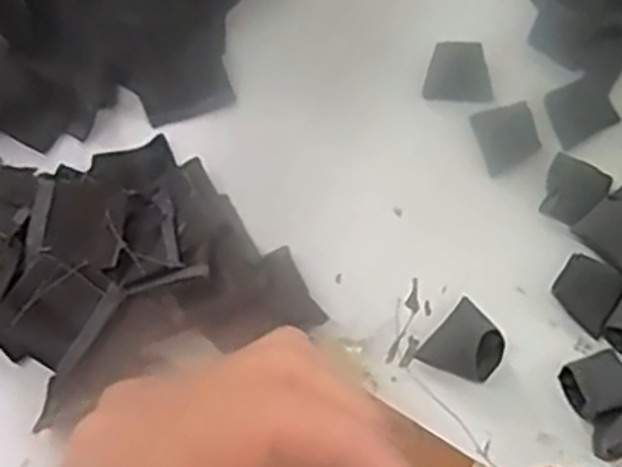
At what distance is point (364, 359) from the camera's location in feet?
1.509

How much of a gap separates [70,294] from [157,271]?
4.5 cm

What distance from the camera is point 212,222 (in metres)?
0.485

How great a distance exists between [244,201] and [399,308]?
0.108 m

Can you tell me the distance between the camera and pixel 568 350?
46.3 centimetres

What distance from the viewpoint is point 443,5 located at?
576mm

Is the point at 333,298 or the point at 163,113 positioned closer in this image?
the point at 333,298

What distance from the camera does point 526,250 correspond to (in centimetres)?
48.8

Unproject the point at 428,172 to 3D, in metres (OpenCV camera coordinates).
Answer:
(0.070, -0.036, 0.513)

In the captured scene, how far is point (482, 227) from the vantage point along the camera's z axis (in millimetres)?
496

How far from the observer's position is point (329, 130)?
0.527 m

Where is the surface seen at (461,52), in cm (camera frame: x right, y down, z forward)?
(9.3, -11.1, 52.8)

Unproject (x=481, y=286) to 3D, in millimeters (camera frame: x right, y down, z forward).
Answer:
(95, 30, 481)

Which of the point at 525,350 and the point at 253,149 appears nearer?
the point at 525,350

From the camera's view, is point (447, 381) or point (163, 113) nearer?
point (447, 381)

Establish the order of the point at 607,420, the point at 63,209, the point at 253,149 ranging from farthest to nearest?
1. the point at 253,149
2. the point at 63,209
3. the point at 607,420

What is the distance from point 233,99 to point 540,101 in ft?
0.617

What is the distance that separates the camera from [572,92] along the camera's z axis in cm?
52.6

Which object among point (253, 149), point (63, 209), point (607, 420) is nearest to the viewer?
point (607, 420)

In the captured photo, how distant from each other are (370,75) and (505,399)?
0.219m

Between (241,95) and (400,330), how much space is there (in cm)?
18.0

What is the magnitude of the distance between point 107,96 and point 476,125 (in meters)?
0.226

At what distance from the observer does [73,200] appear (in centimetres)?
47.6
